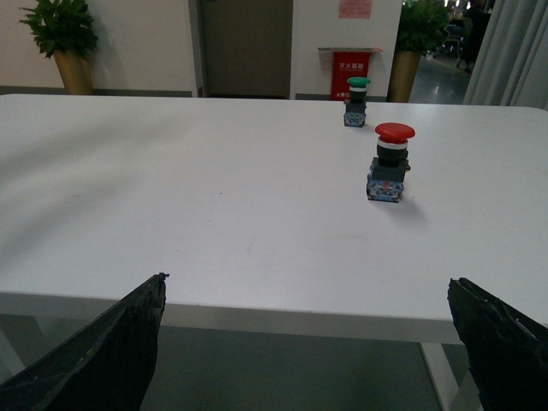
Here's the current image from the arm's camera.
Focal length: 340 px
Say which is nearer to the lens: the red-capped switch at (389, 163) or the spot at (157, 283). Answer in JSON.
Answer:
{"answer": "spot at (157, 283)"}
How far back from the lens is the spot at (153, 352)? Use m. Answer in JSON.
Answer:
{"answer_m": 0.091}
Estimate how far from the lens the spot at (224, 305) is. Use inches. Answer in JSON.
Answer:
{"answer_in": 9.6}
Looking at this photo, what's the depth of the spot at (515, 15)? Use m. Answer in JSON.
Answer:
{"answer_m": 1.213}
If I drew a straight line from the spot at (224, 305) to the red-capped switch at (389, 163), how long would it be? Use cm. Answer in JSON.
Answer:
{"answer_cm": 21.8}
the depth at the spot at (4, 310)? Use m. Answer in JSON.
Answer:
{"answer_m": 0.264}
